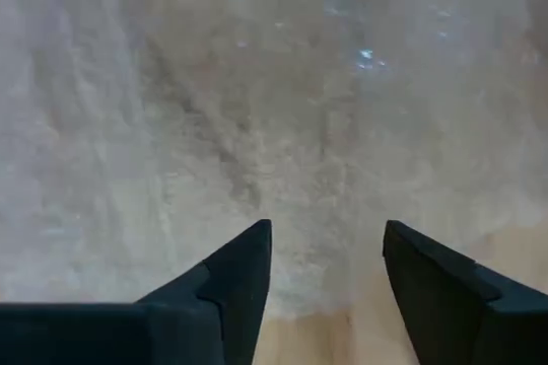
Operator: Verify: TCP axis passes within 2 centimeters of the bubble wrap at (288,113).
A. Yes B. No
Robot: B
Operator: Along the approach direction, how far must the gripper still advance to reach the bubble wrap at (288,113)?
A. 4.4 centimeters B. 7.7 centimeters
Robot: A
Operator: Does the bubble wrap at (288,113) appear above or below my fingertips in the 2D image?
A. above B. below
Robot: A
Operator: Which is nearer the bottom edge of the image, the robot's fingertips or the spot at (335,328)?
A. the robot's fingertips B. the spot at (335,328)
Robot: B
